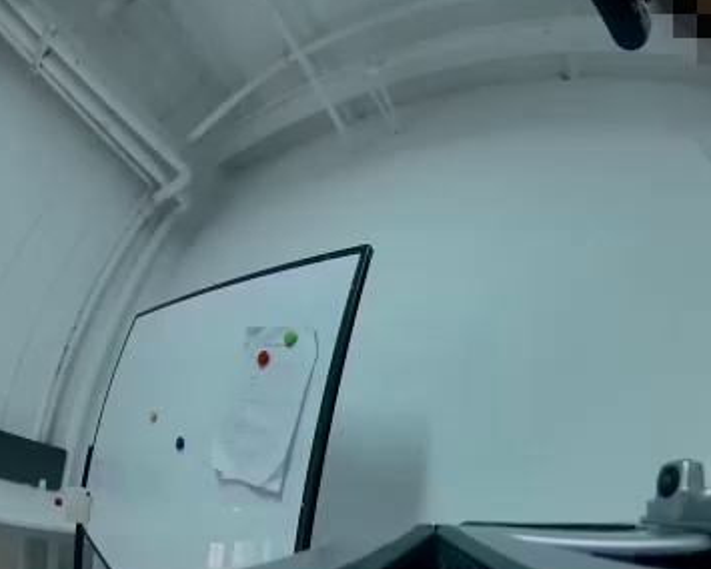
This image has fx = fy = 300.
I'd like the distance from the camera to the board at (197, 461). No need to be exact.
I'd say 55 cm.

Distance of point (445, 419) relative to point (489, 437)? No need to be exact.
Just about 13 cm.

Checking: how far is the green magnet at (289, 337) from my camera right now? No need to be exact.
About 59 cm.

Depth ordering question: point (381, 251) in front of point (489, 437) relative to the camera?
no

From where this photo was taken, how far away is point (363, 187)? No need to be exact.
It's roughly 155 cm from the lens.

